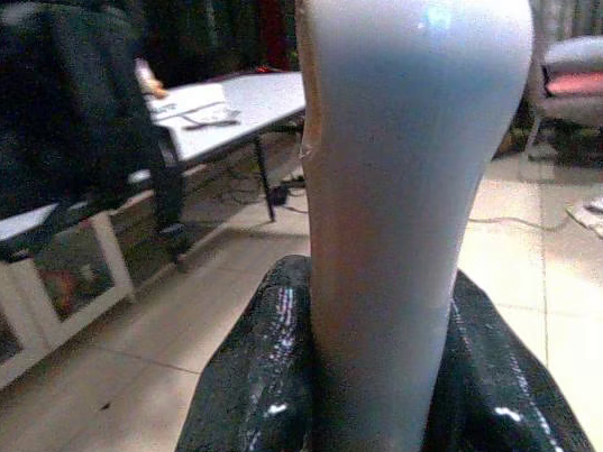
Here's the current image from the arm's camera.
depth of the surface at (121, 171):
60.2 centimetres.
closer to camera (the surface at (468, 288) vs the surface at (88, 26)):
The surface at (468, 288).
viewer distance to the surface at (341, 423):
6.6 centimetres.
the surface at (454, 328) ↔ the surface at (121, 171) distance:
60.0 centimetres.
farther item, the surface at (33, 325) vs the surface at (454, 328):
The surface at (33, 325).
